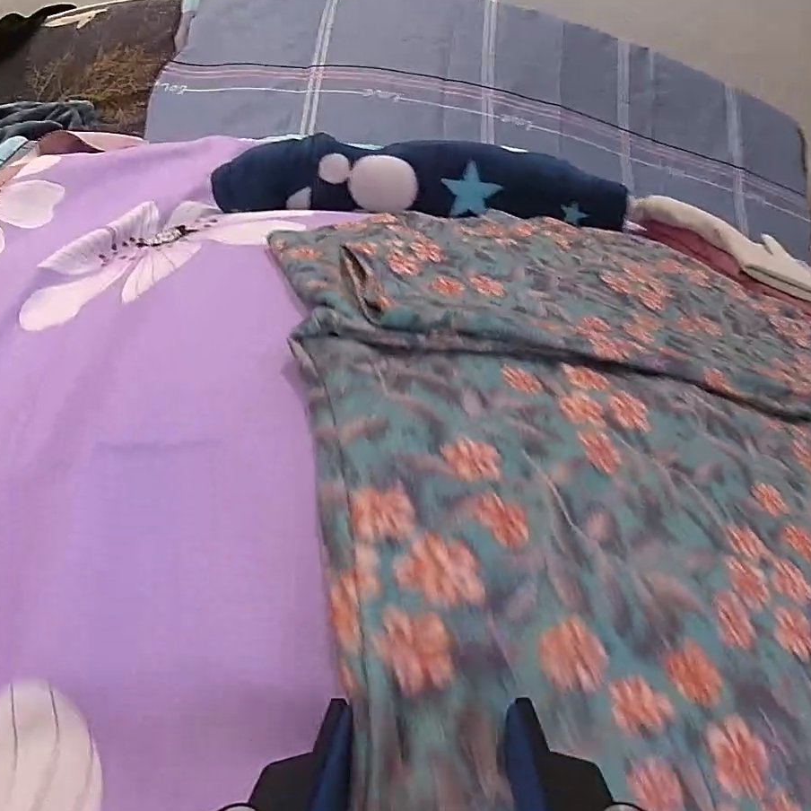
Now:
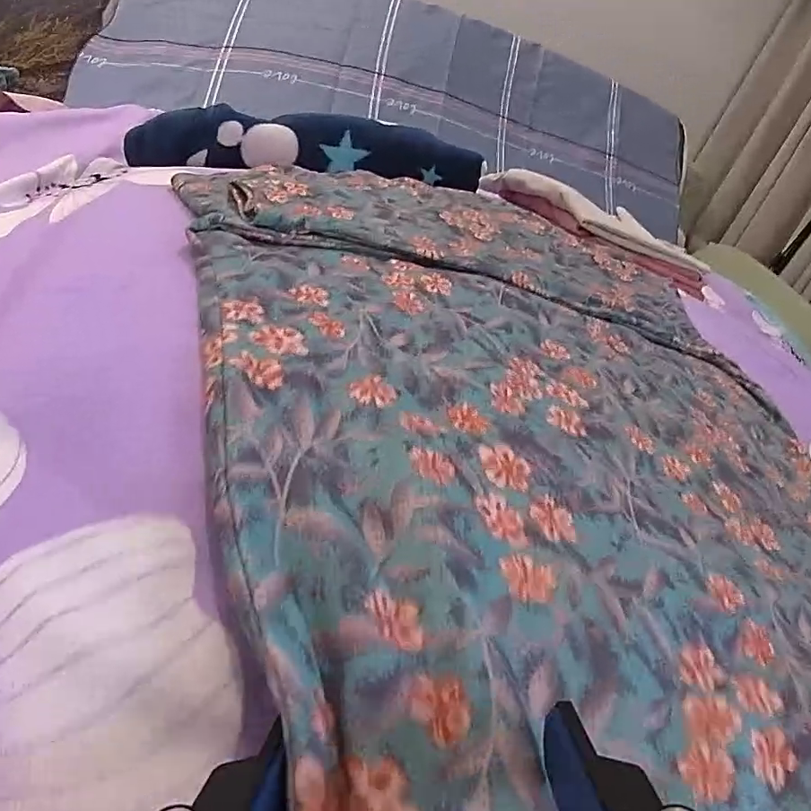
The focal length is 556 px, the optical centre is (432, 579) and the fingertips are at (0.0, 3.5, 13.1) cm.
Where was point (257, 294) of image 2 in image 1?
[401, 472]
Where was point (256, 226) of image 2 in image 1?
[384, 328]
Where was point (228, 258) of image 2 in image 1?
[352, 394]
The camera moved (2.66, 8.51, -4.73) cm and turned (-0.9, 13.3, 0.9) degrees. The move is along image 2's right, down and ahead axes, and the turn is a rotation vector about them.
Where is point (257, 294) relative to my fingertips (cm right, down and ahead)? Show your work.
Same point in image 1: (401, 472)
Lens distortion: too large to triangulate
Depth by eye ≈ 20.5 cm
Right of the camera ≈ -7.4 cm
Down from the camera ≈ -12.1 cm
From the fingertips = (right, down, depth) - fingertips = (-7.4, -12.1, 20.5) - (0.0, 3.5, 13.1) = (-7.4, -15.6, 7.4) cm
Between the fingers? no
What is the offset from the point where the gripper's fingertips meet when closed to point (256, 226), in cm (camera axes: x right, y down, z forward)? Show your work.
Same point in image 1: (384, 328)
Lens distortion: too large to triangulate
Depth by eye ≈ 24.2 cm
Right of the camera ≈ -9.4 cm
Down from the camera ≈ -18.8 cm
From the fingertips = (right, down, depth) - fingertips = (-9.4, -18.8, 24.2) - (0.0, 3.5, 13.1) = (-9.4, -22.3, 11.1) cm
Between the fingers? no
